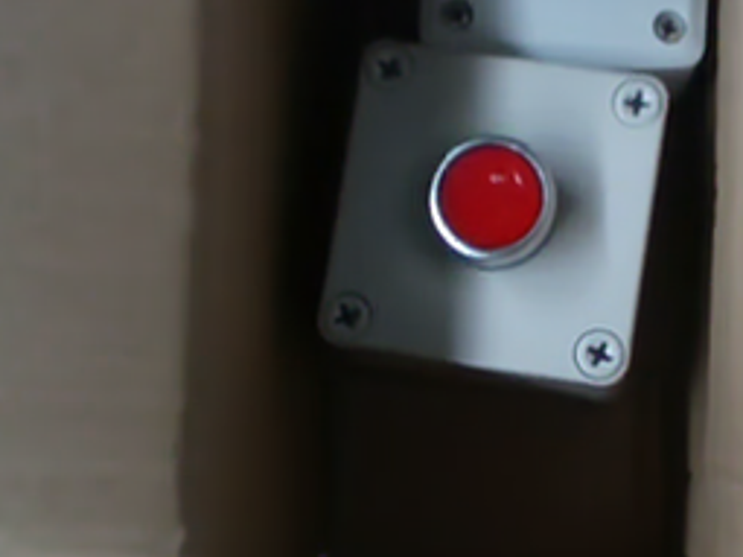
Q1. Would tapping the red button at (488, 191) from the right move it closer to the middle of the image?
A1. yes

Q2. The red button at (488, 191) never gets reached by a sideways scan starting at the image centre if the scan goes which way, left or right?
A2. left

